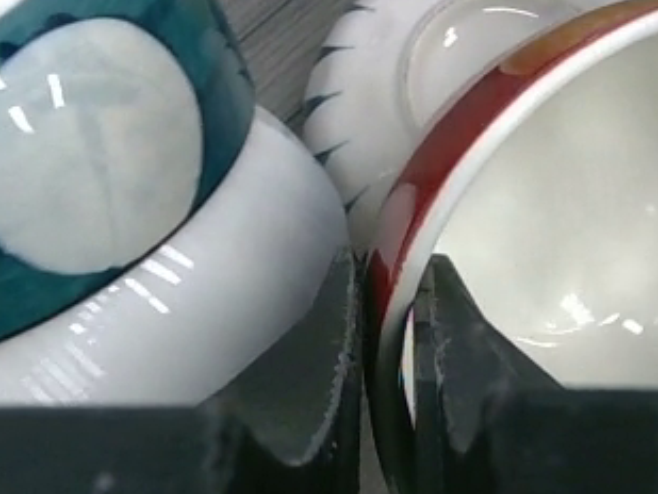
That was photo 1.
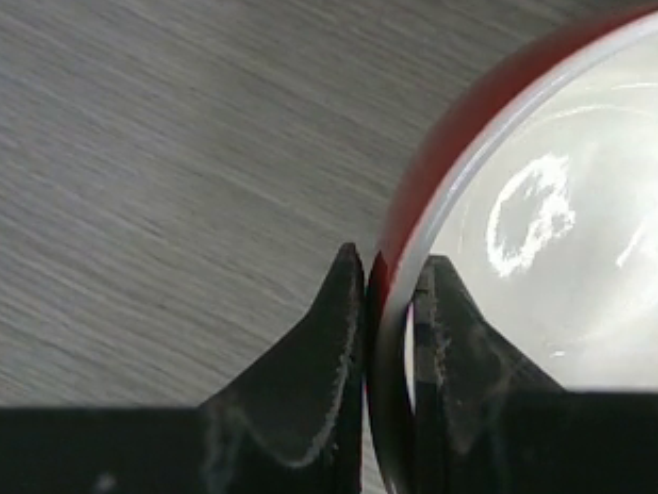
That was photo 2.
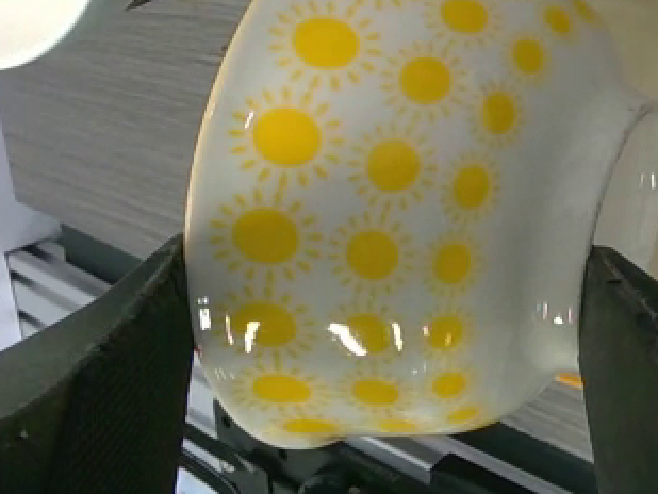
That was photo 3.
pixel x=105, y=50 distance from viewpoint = 0.41 metres
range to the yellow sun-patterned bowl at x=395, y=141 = 0.12 metres
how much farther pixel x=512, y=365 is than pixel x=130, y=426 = 0.03 metres
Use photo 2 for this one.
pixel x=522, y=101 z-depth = 0.12 metres
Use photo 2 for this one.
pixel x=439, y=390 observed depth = 0.09 metres
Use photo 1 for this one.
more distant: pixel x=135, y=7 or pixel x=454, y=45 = Pixel x=454, y=45
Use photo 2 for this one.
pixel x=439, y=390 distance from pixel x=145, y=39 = 0.16 metres
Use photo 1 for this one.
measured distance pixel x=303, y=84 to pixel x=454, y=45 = 0.09 metres
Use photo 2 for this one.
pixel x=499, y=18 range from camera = 0.20 metres
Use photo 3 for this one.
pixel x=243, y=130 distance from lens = 0.12 metres
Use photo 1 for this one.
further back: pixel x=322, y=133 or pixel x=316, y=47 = Pixel x=316, y=47
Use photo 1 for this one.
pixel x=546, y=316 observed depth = 0.18 metres
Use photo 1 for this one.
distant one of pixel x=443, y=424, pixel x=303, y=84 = Pixel x=303, y=84
